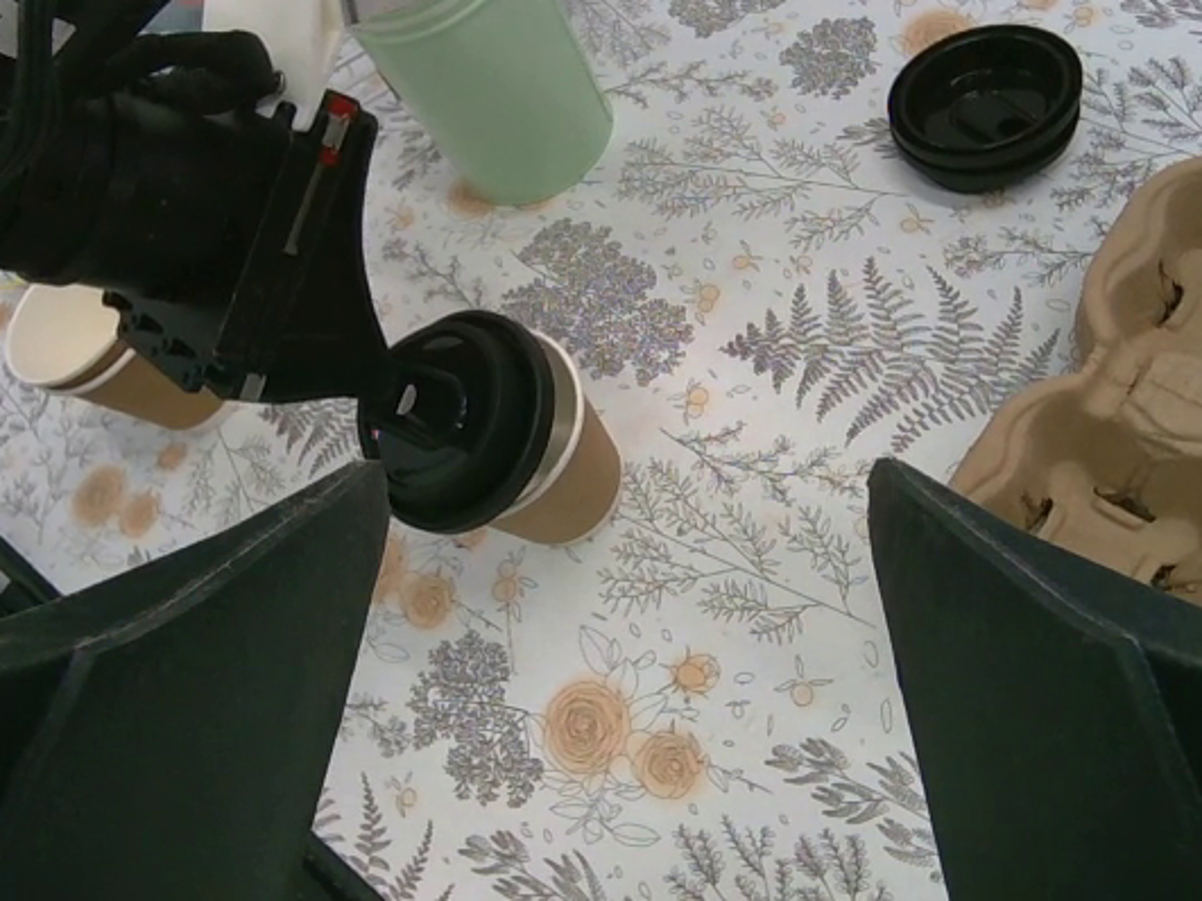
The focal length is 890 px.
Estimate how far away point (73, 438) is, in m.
0.581
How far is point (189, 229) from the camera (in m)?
0.242
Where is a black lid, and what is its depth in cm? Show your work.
Location: (985, 103)
Edges: (890, 108), (1078, 108)
Size in the image = 1078 - 890 = 188 px
True size: about 8.7 cm
Distance = focal length * true size / size in the image = 890 * 8.7 / 188 = 41.2 cm
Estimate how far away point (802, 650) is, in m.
0.381
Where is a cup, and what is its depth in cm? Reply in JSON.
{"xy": [66, 347], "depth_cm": 46.4}
